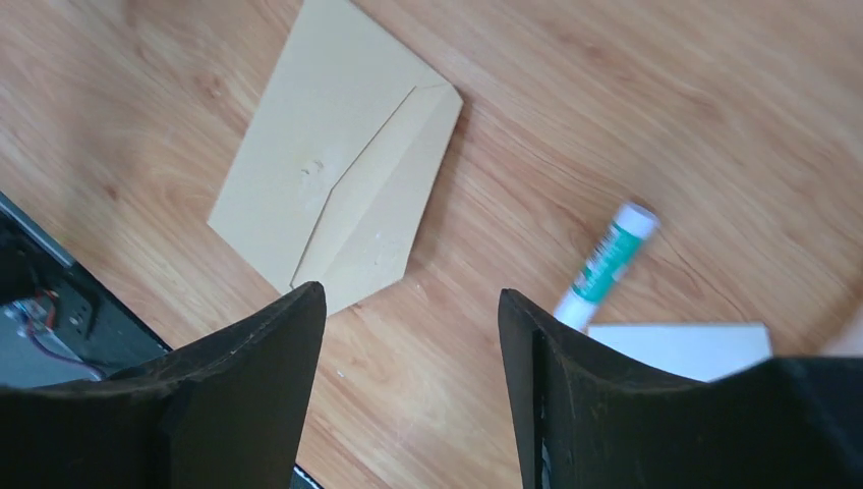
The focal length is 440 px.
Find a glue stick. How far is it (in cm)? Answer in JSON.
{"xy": [633, 224], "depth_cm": 23.3}
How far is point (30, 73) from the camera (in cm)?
39.7
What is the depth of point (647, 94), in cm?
22.8
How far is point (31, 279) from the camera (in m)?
0.470
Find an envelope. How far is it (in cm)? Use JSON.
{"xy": [322, 199], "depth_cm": 32.2}
